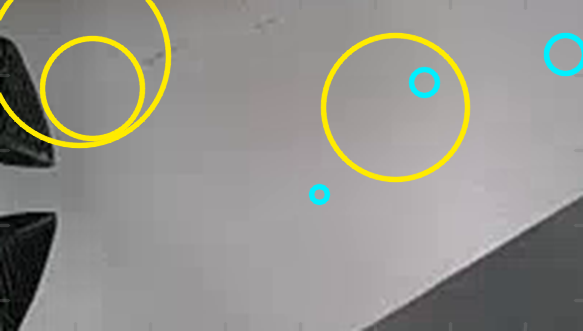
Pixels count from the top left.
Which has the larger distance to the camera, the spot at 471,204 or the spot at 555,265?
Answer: The spot at 555,265
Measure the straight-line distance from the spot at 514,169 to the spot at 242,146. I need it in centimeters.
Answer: 13.8 centimeters
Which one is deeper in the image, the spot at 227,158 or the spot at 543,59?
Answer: The spot at 543,59
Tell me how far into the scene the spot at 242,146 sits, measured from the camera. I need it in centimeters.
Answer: 26.0 centimeters
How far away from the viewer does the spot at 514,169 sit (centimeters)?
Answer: 30.9 centimeters
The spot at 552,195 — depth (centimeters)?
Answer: 31.4 centimeters
